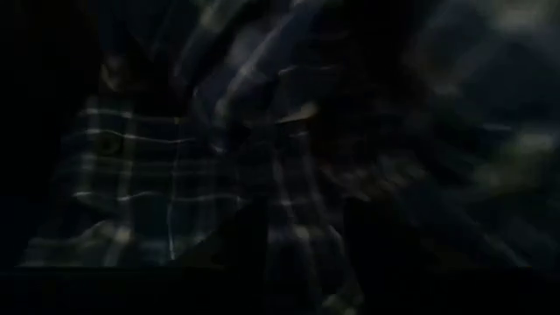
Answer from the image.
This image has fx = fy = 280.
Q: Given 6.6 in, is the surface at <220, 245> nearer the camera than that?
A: Yes.
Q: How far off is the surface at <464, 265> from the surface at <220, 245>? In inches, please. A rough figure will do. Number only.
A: 2
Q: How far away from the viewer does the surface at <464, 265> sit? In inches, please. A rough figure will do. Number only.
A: 2
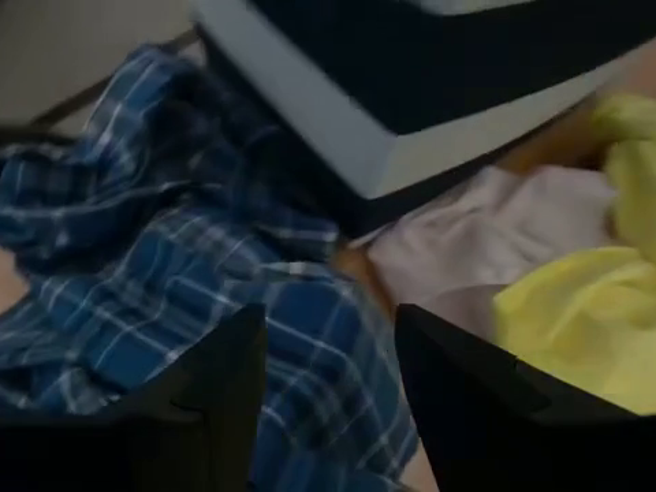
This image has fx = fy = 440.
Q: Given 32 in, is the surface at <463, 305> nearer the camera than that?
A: Yes.
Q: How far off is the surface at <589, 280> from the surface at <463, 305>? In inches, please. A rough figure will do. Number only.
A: 3
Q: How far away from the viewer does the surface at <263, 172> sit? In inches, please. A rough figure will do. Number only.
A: 11
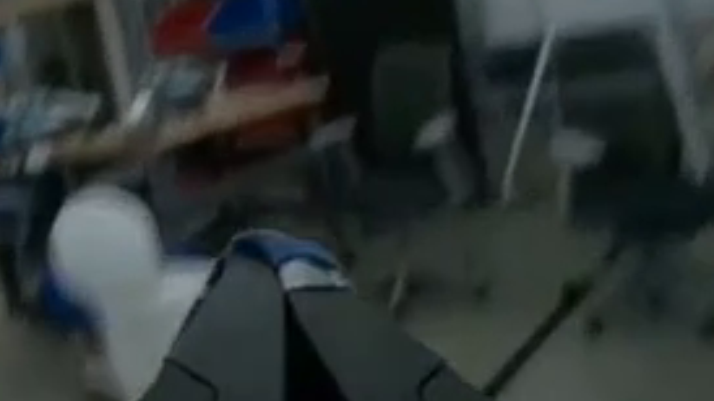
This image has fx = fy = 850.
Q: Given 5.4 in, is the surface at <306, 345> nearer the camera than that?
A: Yes.
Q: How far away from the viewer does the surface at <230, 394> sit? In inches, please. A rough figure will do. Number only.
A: 3
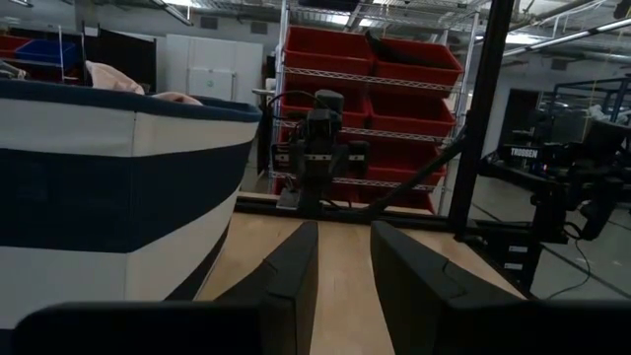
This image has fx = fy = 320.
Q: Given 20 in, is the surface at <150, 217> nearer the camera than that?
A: Yes.
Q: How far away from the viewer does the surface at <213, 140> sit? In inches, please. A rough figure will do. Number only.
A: 11
